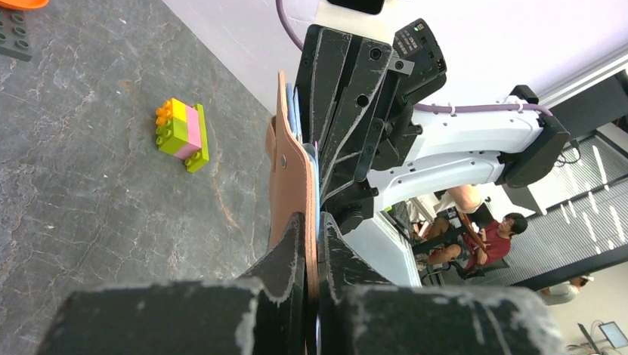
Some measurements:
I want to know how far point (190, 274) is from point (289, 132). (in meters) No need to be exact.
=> ~0.25 meters
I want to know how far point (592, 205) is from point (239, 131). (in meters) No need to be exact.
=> ~4.62 meters
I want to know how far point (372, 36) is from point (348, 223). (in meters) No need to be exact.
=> ~0.29 meters
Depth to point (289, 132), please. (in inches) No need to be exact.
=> ~6 inches
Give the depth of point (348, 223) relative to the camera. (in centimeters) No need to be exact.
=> ~46 centimeters
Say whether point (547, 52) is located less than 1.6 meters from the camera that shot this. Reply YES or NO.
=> YES
